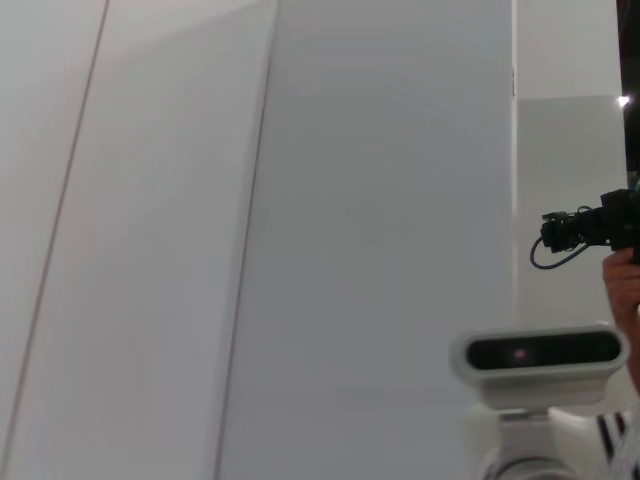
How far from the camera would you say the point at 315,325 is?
Around 869 mm.

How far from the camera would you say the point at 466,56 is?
Around 955 mm.

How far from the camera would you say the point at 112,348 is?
Around 636 mm.

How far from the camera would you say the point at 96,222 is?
Around 618 mm.

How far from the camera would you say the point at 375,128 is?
Around 947 mm.

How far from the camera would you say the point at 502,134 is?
Around 903 mm.

